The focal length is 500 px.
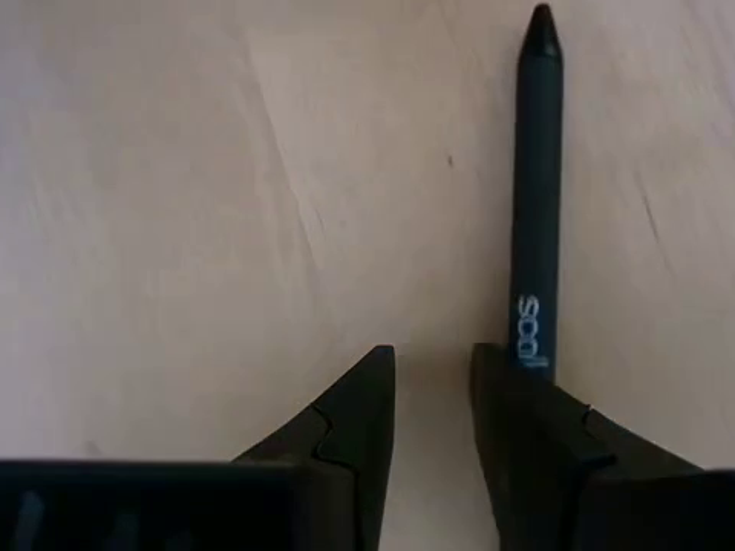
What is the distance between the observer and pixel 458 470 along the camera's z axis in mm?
109

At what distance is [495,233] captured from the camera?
0.11m

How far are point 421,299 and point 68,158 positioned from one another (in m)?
0.10

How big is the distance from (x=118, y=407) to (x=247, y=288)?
0.04 metres

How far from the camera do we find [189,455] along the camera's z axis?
120mm

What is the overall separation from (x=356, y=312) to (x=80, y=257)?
7.2 cm

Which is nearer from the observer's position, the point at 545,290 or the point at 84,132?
the point at 545,290

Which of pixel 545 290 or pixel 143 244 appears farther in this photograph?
pixel 143 244

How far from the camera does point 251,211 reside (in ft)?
0.40

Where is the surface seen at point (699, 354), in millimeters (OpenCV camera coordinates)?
(71, 17, 102)

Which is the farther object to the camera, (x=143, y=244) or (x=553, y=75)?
(x=143, y=244)

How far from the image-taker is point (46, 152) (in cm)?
13.2

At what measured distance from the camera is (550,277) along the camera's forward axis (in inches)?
3.98

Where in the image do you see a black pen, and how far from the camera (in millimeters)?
(539, 182), 103 millimeters

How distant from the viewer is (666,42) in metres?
0.11

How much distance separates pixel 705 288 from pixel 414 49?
3.34 inches

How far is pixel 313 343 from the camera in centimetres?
11.7

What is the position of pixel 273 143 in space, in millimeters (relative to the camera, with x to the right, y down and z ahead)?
(-23, -32, 121)
